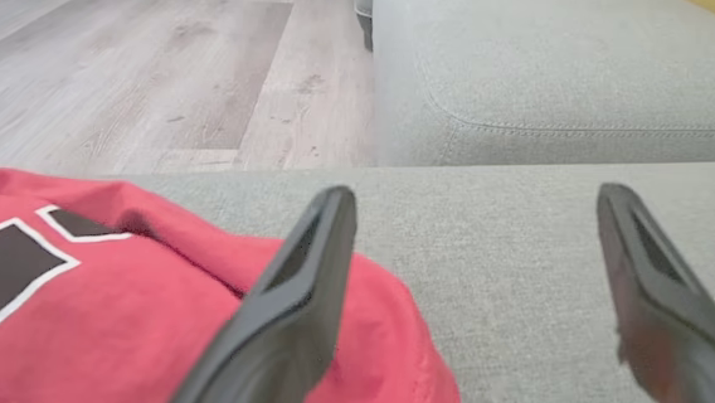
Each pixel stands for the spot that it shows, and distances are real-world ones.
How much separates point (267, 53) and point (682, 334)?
69.20 inches

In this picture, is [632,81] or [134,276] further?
[632,81]

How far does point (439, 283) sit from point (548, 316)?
50mm

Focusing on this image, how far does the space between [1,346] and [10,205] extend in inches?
2.11

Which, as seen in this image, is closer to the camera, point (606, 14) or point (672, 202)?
point (672, 202)

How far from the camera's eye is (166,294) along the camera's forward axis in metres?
0.203

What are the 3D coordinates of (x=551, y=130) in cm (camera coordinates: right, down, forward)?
(18.1, -6.6, 55.5)

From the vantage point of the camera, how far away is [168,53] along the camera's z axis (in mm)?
1730

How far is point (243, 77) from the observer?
1.587 meters

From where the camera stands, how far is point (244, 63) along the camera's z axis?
1.671 metres

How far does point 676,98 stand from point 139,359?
1.829 feet

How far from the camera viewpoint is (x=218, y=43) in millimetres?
1821

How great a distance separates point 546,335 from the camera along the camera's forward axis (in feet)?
0.791

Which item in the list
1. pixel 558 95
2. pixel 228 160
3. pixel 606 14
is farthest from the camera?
pixel 228 160

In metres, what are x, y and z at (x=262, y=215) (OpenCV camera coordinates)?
(-0.047, 0.007, 0.335)

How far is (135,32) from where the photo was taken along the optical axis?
1883mm

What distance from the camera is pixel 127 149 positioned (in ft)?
4.066

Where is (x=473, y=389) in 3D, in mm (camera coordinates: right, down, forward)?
(42, 67, 221)

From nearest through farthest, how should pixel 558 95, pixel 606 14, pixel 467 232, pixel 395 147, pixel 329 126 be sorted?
pixel 467 232, pixel 558 95, pixel 395 147, pixel 606 14, pixel 329 126

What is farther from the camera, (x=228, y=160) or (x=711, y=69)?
(x=228, y=160)

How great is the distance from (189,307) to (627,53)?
23.66 inches

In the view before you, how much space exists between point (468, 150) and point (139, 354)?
0.413 m

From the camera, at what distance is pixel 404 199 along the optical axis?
1.154ft
